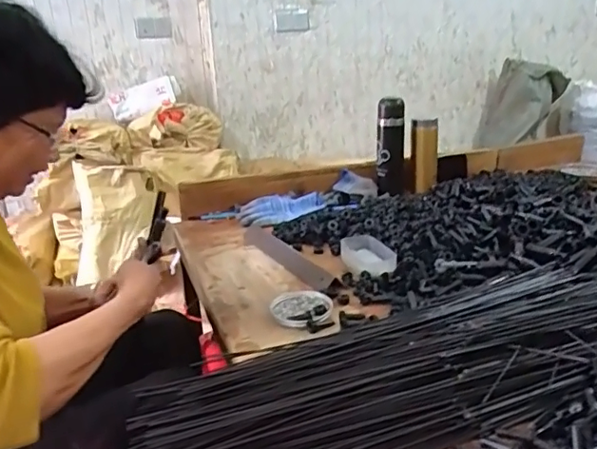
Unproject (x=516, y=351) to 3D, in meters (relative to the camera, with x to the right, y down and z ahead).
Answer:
(0.230, 0.134, 0.577)

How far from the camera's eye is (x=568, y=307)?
0.657 m

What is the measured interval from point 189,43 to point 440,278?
2248 millimetres

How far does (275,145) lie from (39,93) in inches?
73.76

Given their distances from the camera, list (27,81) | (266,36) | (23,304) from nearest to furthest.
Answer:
1. (27,81)
2. (23,304)
3. (266,36)

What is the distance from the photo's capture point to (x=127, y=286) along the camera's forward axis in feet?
2.300

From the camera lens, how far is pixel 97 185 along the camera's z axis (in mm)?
1972

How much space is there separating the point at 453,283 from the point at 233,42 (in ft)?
6.469

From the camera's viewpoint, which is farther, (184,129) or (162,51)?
(162,51)

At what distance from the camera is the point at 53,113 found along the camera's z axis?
72.2 cm

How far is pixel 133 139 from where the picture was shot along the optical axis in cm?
216.9

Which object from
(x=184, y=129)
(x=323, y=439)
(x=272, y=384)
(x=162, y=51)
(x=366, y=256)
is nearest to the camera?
(x=323, y=439)

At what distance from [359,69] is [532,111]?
88.7cm

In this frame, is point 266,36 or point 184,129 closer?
point 184,129

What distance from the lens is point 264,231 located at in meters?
1.087

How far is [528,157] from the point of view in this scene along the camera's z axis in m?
1.398

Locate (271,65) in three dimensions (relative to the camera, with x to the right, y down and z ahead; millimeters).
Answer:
(-127, -746, 2564)

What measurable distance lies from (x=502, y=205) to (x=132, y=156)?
5.055 feet

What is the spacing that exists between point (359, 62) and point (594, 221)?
1.831 m

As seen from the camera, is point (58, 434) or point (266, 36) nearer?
point (58, 434)

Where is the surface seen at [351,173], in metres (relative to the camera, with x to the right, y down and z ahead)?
(0.121, -0.116, 1.252)

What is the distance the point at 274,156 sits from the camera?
263.6 centimetres

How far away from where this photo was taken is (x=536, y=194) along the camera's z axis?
1072 millimetres
